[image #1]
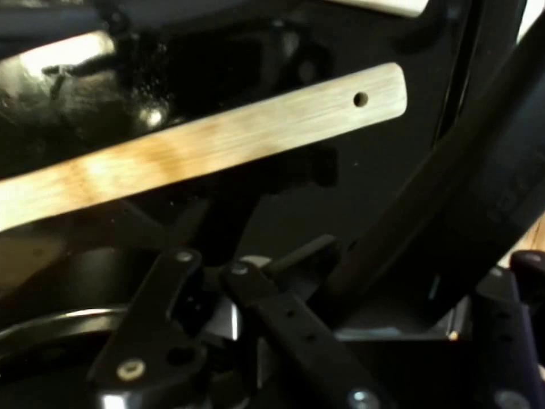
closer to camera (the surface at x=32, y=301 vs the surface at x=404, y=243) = the surface at x=404, y=243
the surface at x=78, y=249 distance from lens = 0.190 metres
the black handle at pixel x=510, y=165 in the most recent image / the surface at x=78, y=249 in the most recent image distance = 0.175 metres
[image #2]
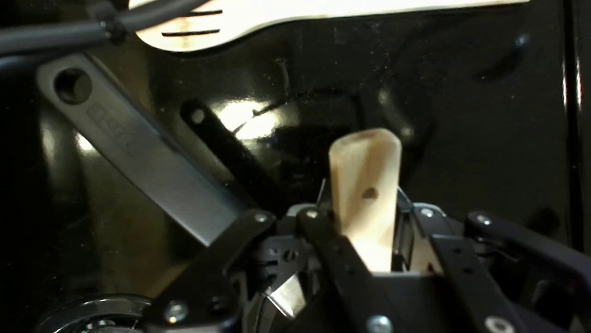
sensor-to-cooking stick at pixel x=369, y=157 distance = 0.134 metres
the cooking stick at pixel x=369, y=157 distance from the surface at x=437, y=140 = 0.159 metres
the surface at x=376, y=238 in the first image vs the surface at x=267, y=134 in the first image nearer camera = the surface at x=376, y=238 in the first image
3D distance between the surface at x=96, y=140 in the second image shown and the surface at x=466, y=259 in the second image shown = 0.158 metres
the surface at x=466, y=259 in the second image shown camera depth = 0.093 metres
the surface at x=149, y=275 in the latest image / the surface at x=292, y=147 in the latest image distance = 0.158 metres
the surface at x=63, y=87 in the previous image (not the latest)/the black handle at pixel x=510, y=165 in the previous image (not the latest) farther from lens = the surface at x=63, y=87 in the previous image (not the latest)
